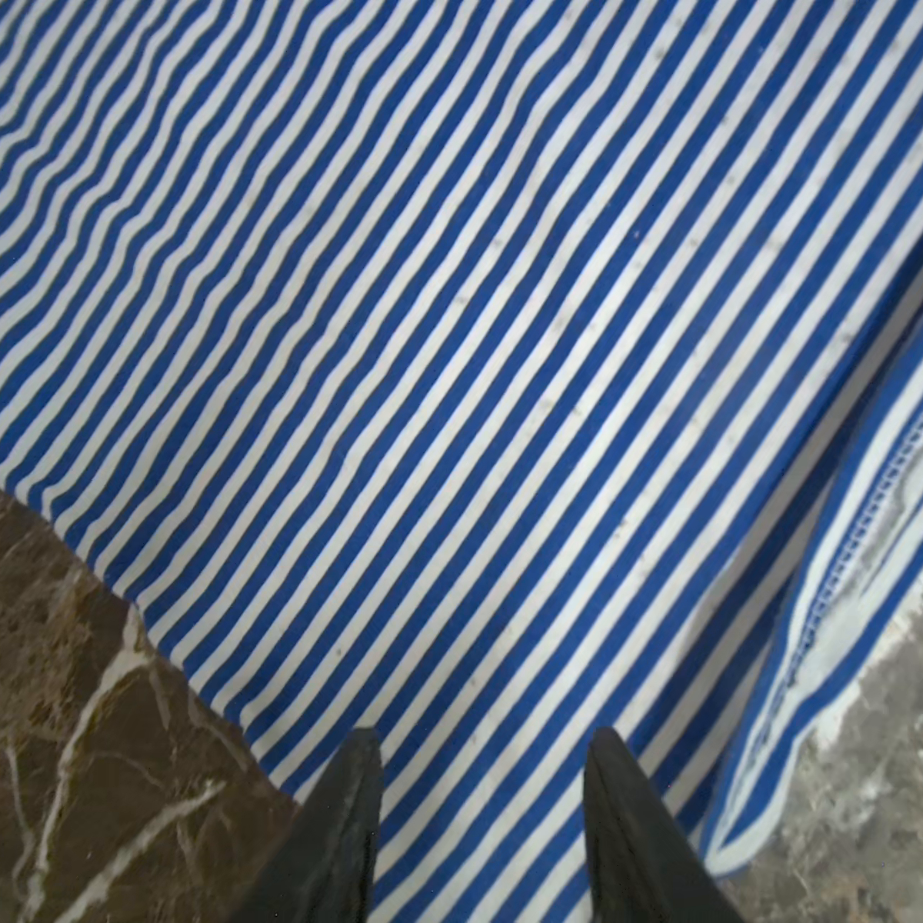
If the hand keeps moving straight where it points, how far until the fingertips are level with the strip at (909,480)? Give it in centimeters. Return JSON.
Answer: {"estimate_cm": 4.7}
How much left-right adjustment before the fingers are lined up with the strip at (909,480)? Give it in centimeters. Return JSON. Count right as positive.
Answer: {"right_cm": 10.3}
